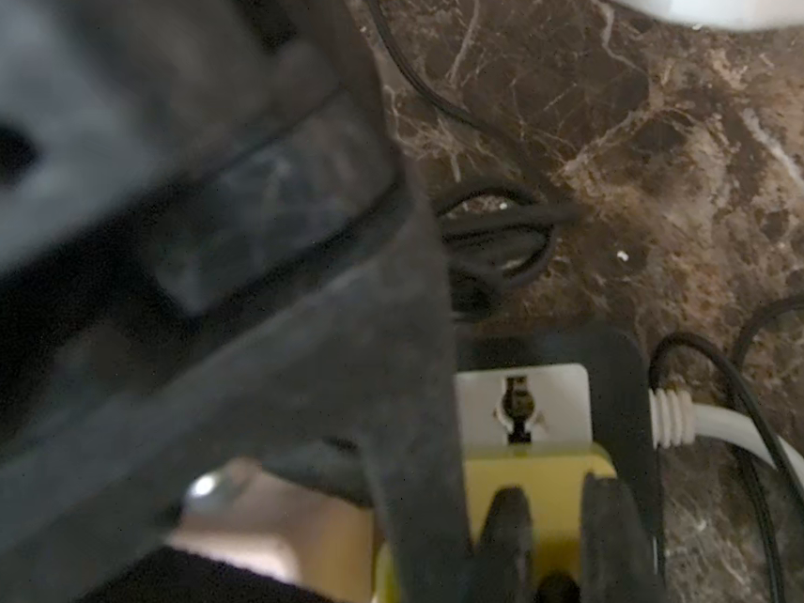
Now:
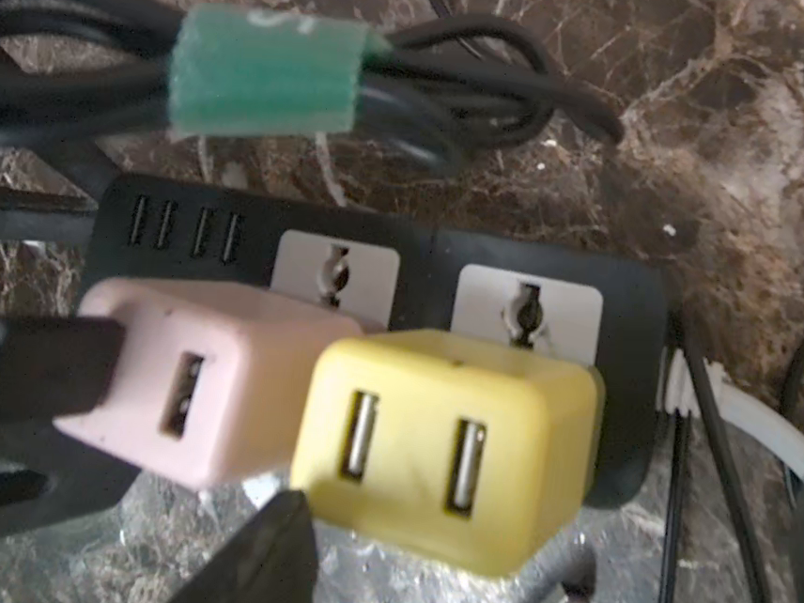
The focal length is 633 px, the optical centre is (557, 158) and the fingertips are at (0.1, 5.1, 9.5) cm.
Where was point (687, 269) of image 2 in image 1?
[640, 288]
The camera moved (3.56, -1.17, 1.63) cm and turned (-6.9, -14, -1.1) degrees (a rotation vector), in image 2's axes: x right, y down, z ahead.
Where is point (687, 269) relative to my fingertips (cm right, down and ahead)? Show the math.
Match in image 1: (640, 288)
Lens distortion: small
Without the rotation = (640, 288) rotated by (6.9, 14, 1.1) degrees = (801, 219)
Disparity in x = 801 - 687 = 114 px
Pixels from centre = 801 - 557 = 244 px
Depth = (focal length × move right - pixels from centre × move ahead) / disparity = (633 × 3.56 - 244 × 1.63) / 114 = (2253.48 - 397.72) / 114 = 1855.76 / 114 = 16.3 cm
Right of the camera ≈ 3.3 cm
Down from the camera ≈ 2.6 cm
Offset = (right, down, depth) - fingertips = (3.3, 2.6, 16.3) - (0.1, 5.1, 9.5) = (3.2, -2.5, 6.8) cm
Is that point where the fingertips would close? no
